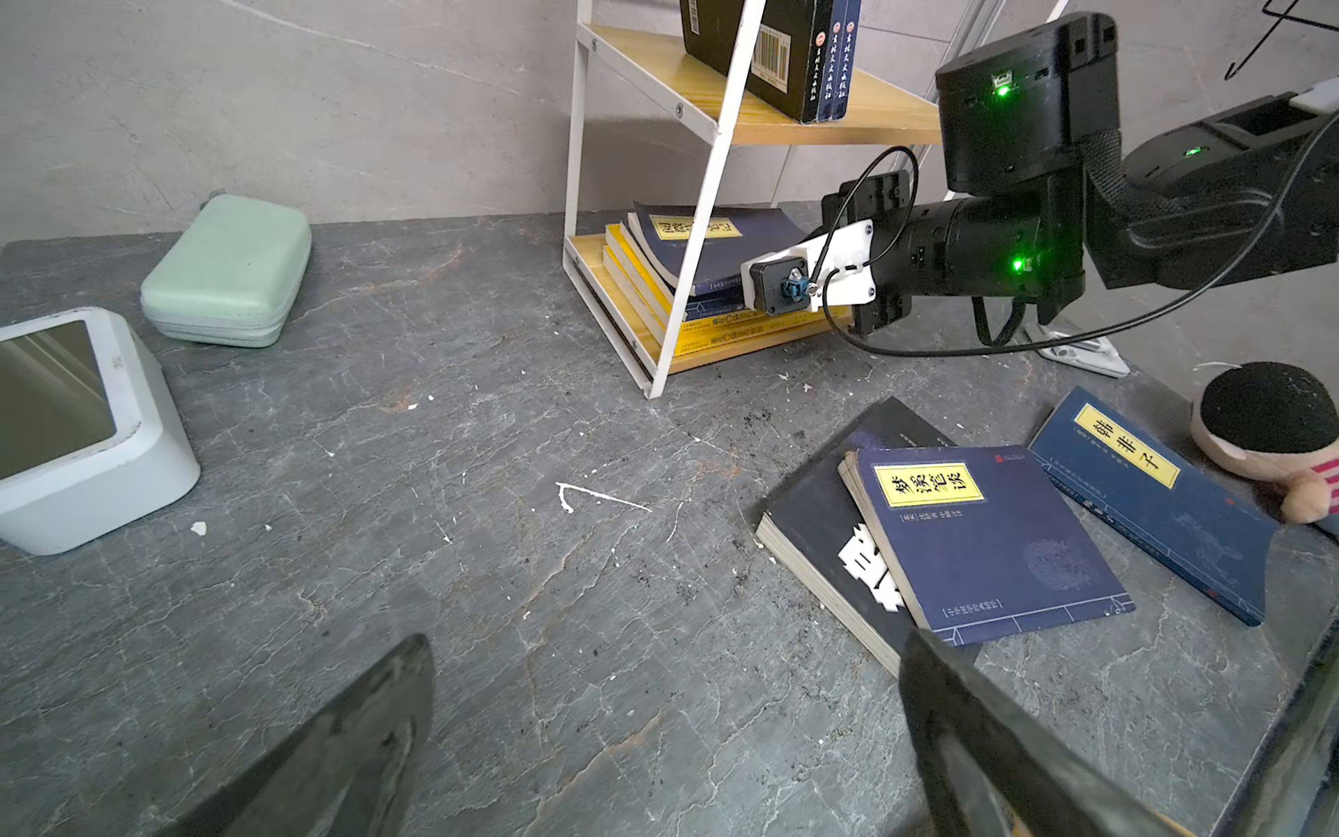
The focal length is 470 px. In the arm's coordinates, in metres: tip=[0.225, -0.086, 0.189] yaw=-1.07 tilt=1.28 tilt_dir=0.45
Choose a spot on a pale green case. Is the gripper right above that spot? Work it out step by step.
Pale green case: pixel (220, 289)
Spot straight below the gripper: (604, 818)
Gap right in the image ≈ -0.299 m
Gap up in the image ≈ 0.263 m
Image right, in the arm's axes = (cos(yaw), sin(yaw)) = (cos(-1.07), sin(-1.07)) = (0.480, -0.877)
Image up, in the arm's axes = (-sin(yaw), cos(yaw)) = (0.877, 0.480)
Move = gap right × image right + gap up × image up = -0.299 × (0.480, -0.877) + 0.263 × (0.877, 0.480) = (0.087, 0.388) m
New position = tip + move = (0.225, -0.086) + (0.087, 0.388) = (0.312, 0.302) m
Distance to move = √(0.087² + 0.388²) = 0.398 m
Lined up (within 0.02 m)? 0.398 ≥ 0.02, so no
